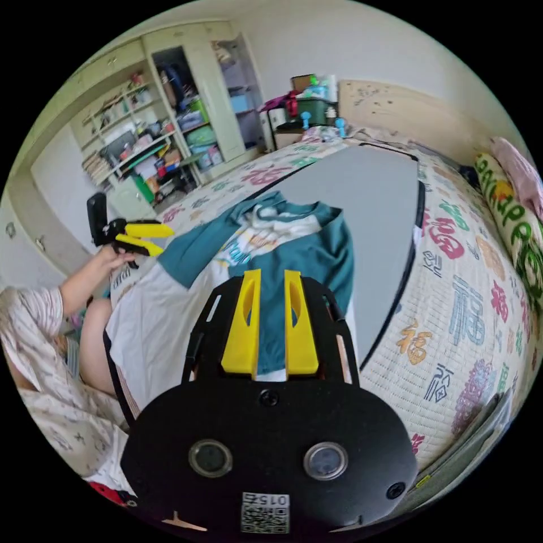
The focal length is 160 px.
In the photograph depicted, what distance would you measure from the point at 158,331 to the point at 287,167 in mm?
1183

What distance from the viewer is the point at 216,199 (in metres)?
0.86

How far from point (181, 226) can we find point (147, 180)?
3.30 meters

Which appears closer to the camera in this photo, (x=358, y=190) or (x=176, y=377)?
(x=176, y=377)

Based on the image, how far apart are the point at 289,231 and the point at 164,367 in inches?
22.63

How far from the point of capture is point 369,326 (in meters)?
0.31

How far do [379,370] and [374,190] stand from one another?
0.76 metres

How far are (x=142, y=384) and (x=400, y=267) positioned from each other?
2.747ft

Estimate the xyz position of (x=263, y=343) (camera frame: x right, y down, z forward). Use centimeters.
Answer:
(-1.3, 14.6, 34.2)

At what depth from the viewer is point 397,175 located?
27.42 inches

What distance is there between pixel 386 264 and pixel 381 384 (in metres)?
0.32

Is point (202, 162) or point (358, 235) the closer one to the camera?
point (358, 235)

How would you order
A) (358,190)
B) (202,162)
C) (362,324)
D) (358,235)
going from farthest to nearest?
(202,162) > (358,190) > (358,235) > (362,324)

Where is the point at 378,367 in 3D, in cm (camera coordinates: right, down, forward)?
(23.9, 19.7, 27.3)

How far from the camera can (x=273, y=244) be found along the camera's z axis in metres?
0.51

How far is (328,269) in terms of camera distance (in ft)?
1.34

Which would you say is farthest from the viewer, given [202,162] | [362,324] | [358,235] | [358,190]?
[202,162]

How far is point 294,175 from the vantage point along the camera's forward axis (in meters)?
0.83

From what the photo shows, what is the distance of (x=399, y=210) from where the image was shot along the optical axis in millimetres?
509

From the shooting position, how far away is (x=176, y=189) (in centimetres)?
314.3

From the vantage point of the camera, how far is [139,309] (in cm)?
49.4

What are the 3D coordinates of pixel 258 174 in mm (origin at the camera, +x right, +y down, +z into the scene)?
(-76, -711, 984)

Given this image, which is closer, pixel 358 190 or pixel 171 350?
pixel 171 350
